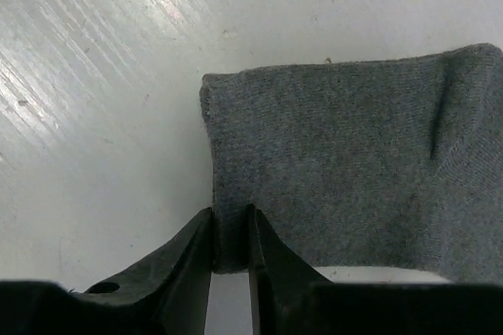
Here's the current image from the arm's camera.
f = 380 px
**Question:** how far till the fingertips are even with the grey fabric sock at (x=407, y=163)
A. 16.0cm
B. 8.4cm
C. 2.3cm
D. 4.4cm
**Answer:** C

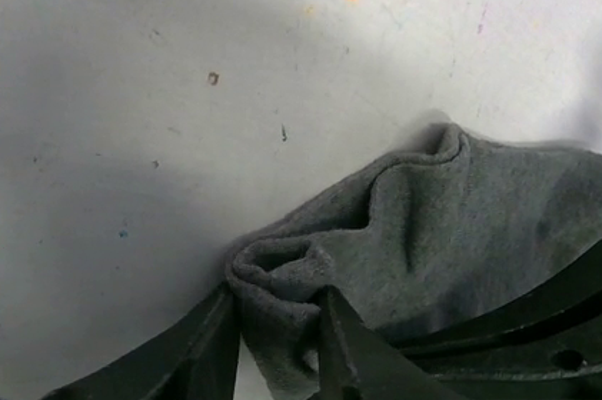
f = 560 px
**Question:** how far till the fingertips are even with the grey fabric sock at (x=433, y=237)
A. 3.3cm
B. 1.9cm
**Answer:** A

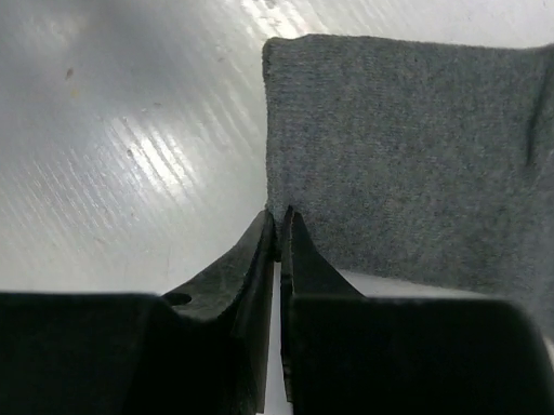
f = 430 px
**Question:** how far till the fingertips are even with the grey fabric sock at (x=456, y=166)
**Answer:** 1.7cm.

